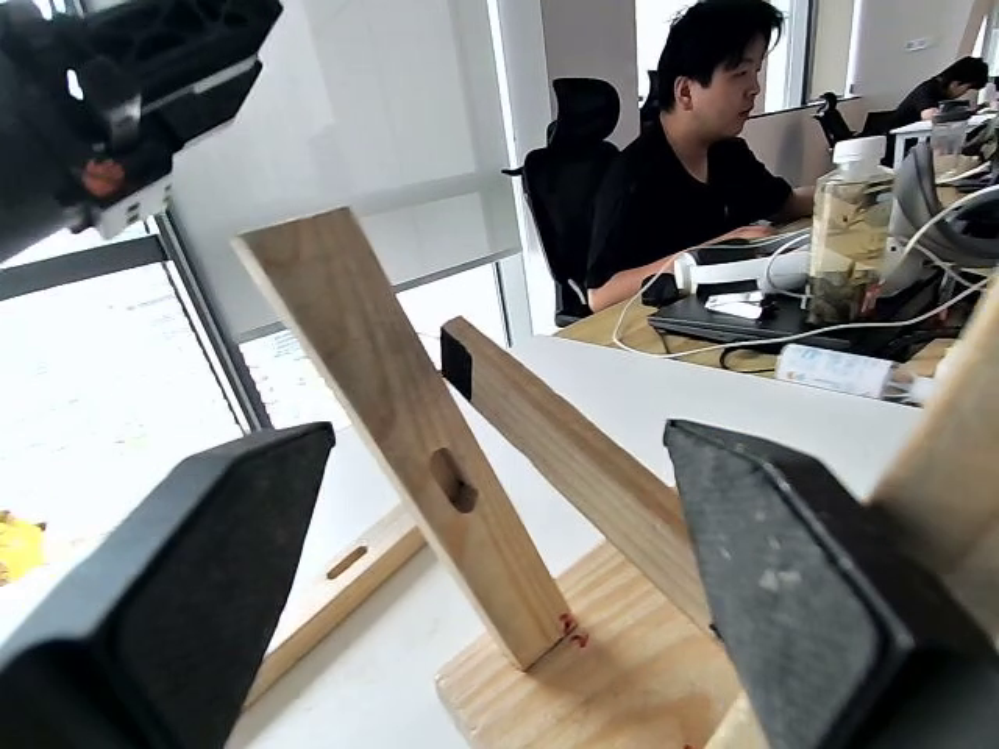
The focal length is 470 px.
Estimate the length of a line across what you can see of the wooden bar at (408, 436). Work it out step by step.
Physical span ≈ 3.2 cm
Edge pixels: (377, 456), (456, 407)
Span in the image = √((456 − 377)² + (456 − 407)²) = 93 px
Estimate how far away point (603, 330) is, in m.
0.706
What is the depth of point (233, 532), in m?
0.068
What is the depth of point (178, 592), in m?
0.058
